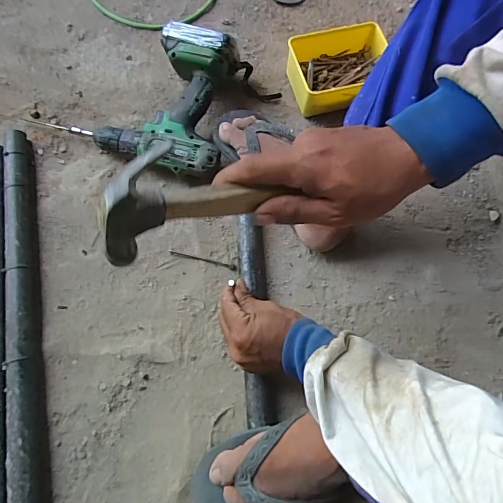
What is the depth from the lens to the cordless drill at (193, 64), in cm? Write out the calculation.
Edges: (38, 121), (198, 178)
Real span across the line of sight ≈ 26.3 cm
Span in pixels = √((198 - 38)² + (178 - 121)²) = 170 px
Focal length ≈ 390 px
Distance from the camera = focal length × real span / span in pixels = 390 × 26.3 / 170 = 60.3 cm
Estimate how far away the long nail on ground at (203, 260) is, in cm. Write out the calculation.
Edges: (169, 251), (237, 269)
Real span across the line of sight ≈ 10.0 cm
Span in pixels = √((237 - 169)² + (269 - 251)²) = 70 px
Distance from the camera = focal length × real span / span in pixels = 390 × 10.0 / 70 = 55.7 cm
